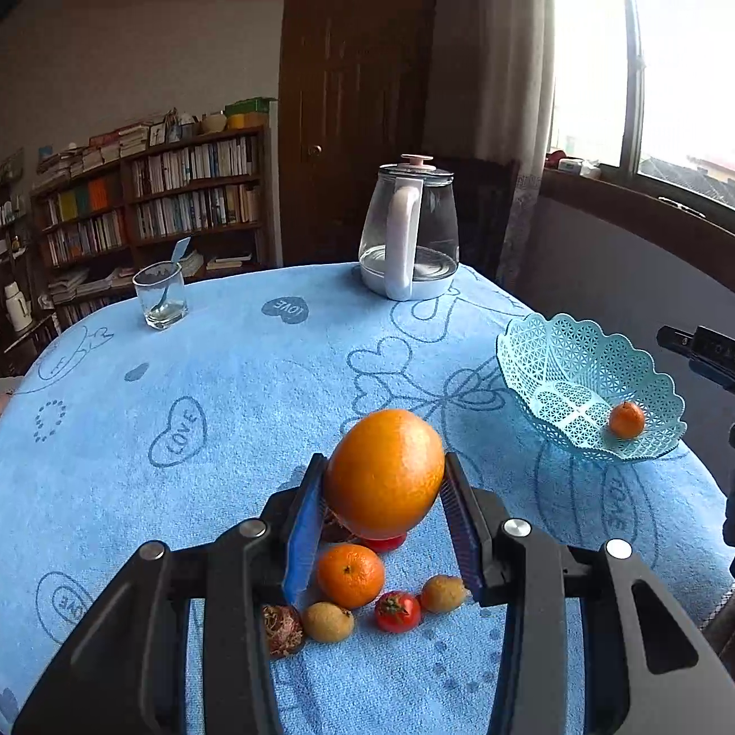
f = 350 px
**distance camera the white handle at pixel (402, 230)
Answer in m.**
0.386 meters

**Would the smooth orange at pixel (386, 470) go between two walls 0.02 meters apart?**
no

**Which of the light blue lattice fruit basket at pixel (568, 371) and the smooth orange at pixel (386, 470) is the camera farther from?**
the light blue lattice fruit basket

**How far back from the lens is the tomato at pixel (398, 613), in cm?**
15.6 centimeters

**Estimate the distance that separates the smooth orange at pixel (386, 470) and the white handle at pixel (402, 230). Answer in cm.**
35.0 centimeters

